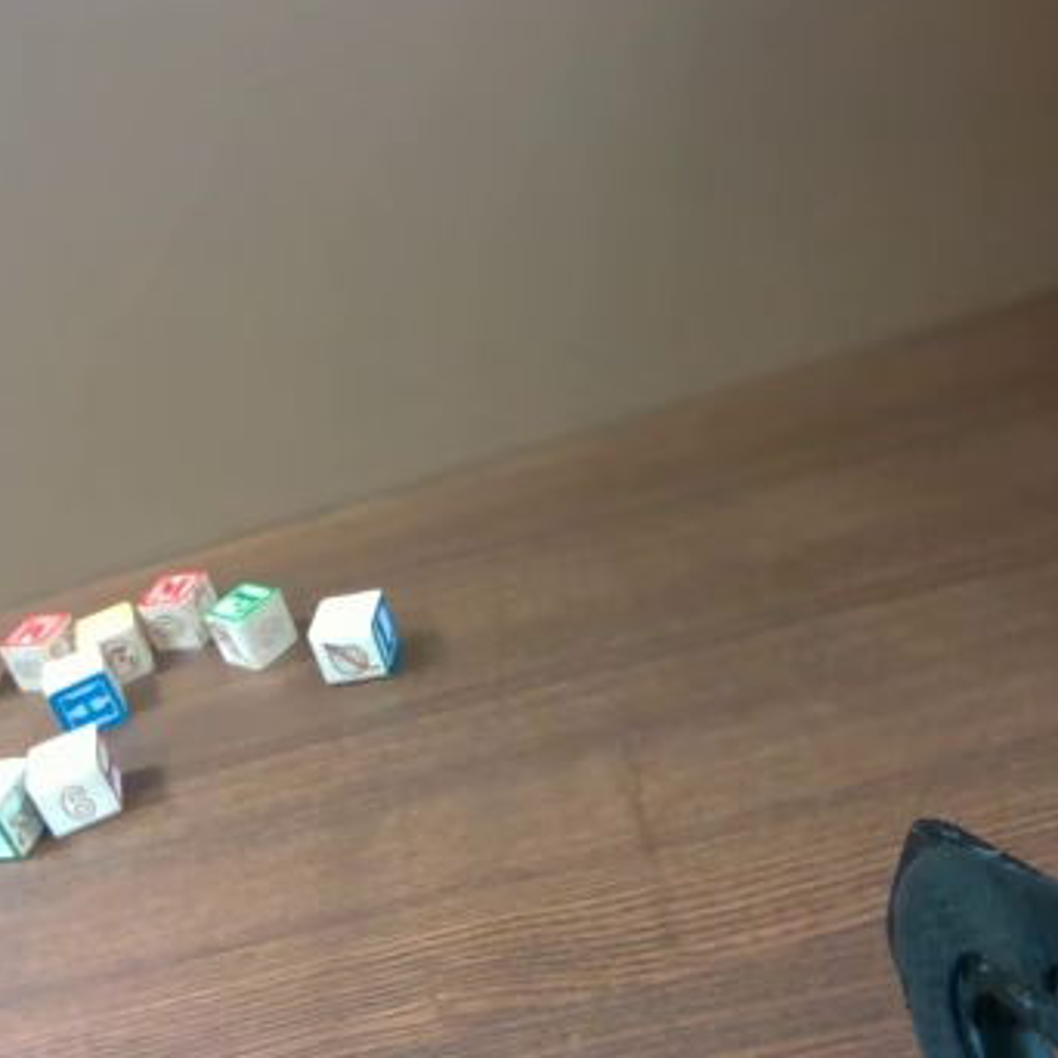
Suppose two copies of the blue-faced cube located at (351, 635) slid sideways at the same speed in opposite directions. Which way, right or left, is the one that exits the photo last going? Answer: Right.
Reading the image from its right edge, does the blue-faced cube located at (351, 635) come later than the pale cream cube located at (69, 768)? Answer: No.
